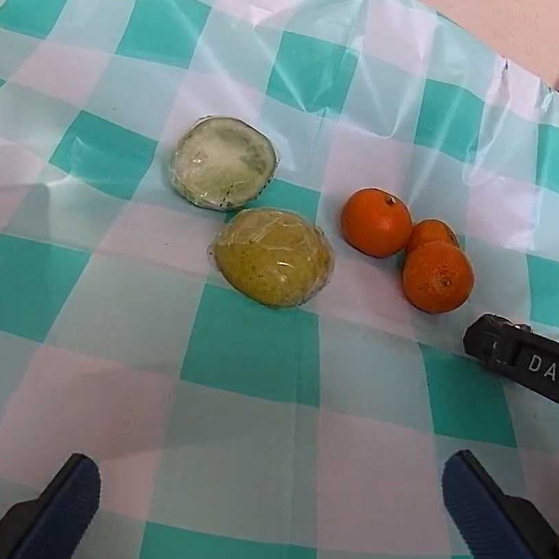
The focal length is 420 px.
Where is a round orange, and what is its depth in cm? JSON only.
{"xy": [374, 219], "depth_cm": 24.1}
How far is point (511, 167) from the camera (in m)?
0.27
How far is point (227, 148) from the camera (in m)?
0.23
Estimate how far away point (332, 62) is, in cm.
24.6
